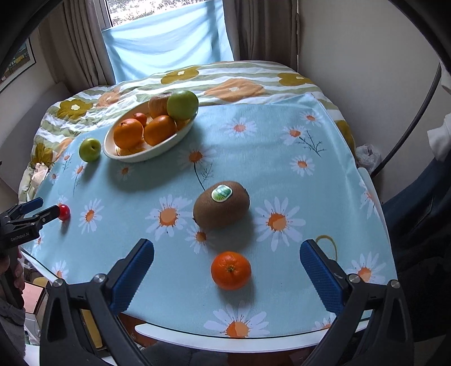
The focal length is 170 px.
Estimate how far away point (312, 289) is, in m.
0.147
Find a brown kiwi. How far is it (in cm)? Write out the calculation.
Location: (221, 205)
Edges: (195, 222), (246, 190)
Size in the image = √((246 - 195)² + (222 - 190)²) = 60 px
Actual size ≈ 6.5 cm
Distance from the camera = focal length × actual size / size in the image = 170 × 6.5 / 60 = 18.4 cm
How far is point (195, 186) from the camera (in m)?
0.234
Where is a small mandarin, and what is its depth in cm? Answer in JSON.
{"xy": [231, 270], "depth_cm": 14.5}
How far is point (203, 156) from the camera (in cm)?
26.3
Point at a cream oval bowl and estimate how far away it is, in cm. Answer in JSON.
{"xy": [135, 159], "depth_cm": 24.3}
